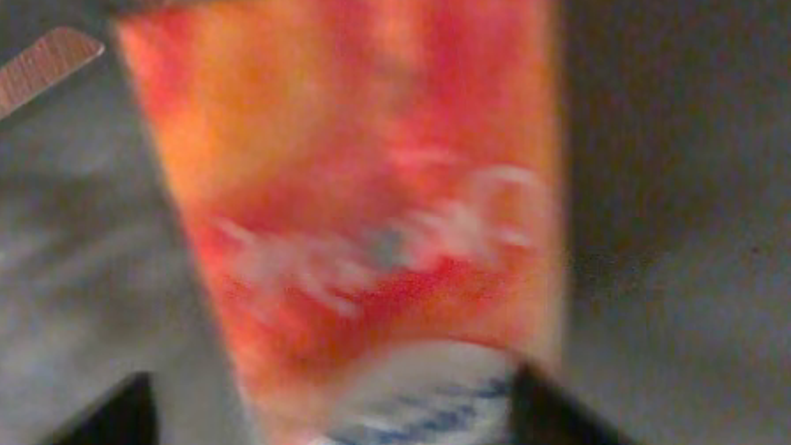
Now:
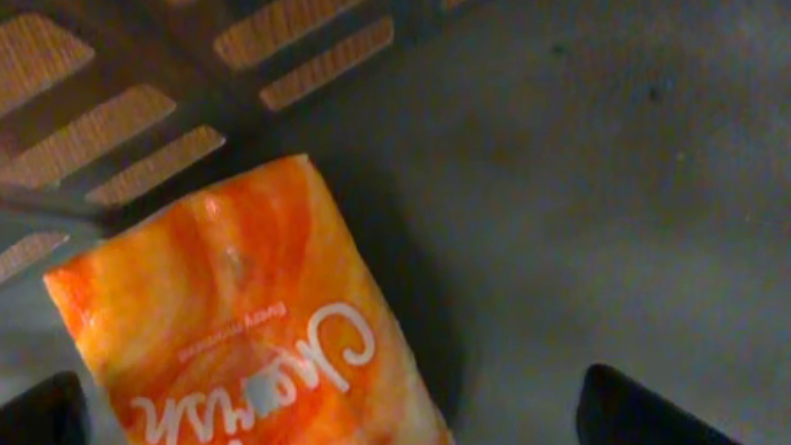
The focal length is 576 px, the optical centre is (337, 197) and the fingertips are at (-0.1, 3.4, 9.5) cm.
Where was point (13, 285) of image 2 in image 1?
[34, 114]
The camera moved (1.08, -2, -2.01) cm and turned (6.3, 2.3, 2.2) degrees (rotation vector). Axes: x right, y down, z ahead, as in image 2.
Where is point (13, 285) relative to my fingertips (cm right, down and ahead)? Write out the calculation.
Match in image 1: (34, 114)
Lens distortion: small
Without the rotation = (34, 114) rotated by (-6.3, -2.3, -2.2) degrees = (5, 189)
Disparity in y = 189 - 285 = -96 px
Pixels from centre = 189 - 197 = -8 px
Depth = (focal length * move down - pixels from centre * move ahead) / disparity = (576 * (-2) - (-8) * (-2.01)) / (-96) = (-1152 - 16.08) / (-96) = -1168.08 / (-96) = 12.2 cm
Right of the camera = (x - centre x) * depth / focal length = (13 - 337) * 12.2 / 576 = -6.9 cm
Down from the camera = (y - centre y) * depth / focal length = (285 - 197) * 12.2 / 576 = 1.9 cm
From the fingertips = (right, down, depth) - fingertips = (-6.9, 1.9, 12.2) - (-0.1, 3.4, 9.5) = (-6.8, -1.5, 2.7) cm
Would the fingertips close on that exact spot? no
